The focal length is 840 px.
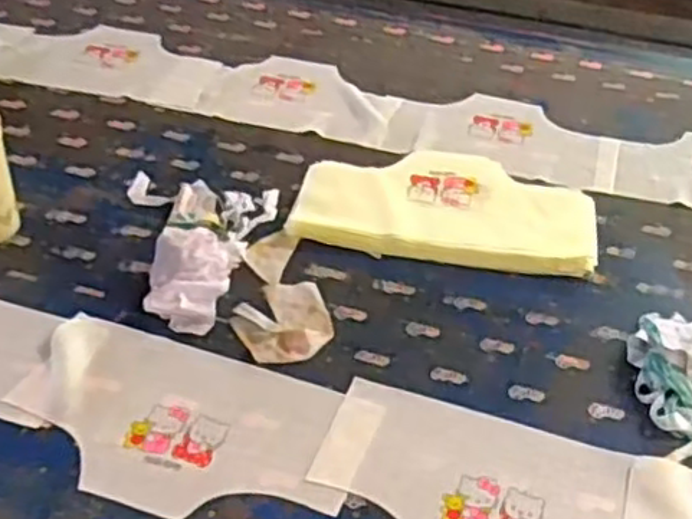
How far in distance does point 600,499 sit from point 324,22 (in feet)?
2.870

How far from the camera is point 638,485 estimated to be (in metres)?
0.702

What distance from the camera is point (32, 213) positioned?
97.3cm

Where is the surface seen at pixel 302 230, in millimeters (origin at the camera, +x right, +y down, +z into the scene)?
(-47, -32, 947)

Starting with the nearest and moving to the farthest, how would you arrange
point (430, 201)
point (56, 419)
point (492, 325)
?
point (56, 419), point (492, 325), point (430, 201)

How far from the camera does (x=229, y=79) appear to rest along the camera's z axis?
3.882ft

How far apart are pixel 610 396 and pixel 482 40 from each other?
0.694 meters

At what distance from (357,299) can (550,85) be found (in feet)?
1.661

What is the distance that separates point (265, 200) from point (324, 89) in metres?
0.234

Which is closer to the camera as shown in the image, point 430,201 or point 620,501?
point 620,501

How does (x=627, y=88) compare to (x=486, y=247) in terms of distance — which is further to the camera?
(x=627, y=88)

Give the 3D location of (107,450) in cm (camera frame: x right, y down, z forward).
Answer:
(-20.4, 16.5, 74.5)

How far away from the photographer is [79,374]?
804 millimetres

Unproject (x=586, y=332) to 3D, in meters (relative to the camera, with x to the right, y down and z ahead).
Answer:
(0.247, 0.075, 0.841)

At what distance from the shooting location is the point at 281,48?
1251 millimetres

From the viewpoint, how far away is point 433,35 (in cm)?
129.6

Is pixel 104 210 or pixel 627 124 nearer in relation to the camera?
pixel 104 210

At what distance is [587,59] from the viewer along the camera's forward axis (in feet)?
4.124

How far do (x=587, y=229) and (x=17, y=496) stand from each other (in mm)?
630

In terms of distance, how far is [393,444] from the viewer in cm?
74.2

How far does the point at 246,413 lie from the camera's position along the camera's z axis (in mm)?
769

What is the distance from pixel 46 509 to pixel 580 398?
18.65 inches

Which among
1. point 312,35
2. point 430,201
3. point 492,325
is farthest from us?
point 312,35
